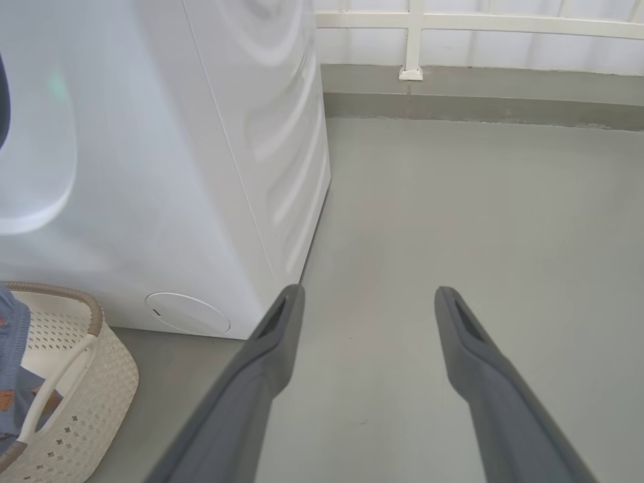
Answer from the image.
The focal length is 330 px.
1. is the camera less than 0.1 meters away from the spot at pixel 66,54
No.
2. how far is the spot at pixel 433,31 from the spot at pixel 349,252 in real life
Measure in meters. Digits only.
0.779
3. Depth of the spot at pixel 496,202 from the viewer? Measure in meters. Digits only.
0.617
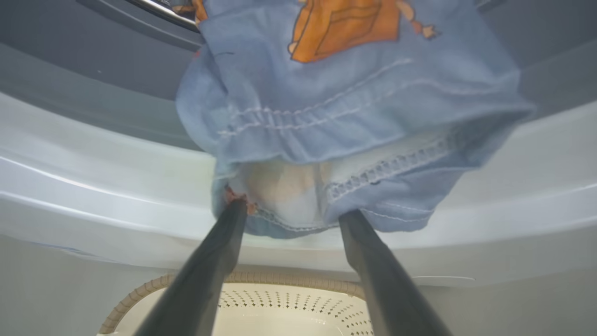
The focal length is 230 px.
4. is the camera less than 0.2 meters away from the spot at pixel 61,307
No.
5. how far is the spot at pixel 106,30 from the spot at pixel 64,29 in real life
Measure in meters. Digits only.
0.015
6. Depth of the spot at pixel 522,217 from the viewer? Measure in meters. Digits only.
0.106
